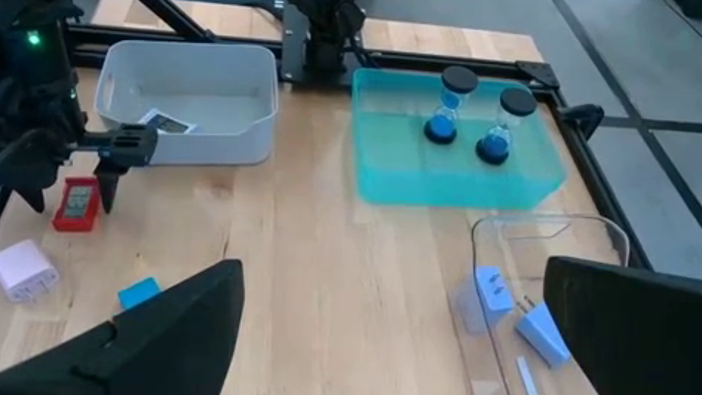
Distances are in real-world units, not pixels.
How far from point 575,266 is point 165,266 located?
469mm

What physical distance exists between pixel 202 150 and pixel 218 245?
0.386ft

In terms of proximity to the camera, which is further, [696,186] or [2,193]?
[696,186]

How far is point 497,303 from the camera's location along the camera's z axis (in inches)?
18.15

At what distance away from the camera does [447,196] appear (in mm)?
591

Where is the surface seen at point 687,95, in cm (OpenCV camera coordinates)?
(172.9, -52.2, 243.3)

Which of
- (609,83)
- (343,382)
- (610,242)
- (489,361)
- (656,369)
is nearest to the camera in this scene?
(656,369)

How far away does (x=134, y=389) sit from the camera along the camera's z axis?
6.5 centimetres

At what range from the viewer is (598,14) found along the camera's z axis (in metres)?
2.82

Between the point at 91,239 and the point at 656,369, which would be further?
the point at 91,239

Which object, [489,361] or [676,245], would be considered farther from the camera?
[676,245]

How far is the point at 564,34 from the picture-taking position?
2.61 m

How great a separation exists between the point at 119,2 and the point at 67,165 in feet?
1.07

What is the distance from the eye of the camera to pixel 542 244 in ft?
1.95

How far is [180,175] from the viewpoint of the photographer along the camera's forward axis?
1.871 feet

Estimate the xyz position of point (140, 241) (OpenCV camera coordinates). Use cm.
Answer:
(-22.3, 4.6, 51.0)

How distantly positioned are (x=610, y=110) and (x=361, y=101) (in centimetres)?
198.5

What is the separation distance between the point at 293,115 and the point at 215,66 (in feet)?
0.39

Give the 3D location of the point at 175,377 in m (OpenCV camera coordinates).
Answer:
(-0.027, 0.028, 0.075)

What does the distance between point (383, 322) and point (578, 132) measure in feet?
1.47

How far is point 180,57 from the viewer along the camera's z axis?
1.974 feet

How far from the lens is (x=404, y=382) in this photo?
462 millimetres

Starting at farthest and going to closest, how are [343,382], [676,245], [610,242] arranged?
1. [676,245]
2. [610,242]
3. [343,382]
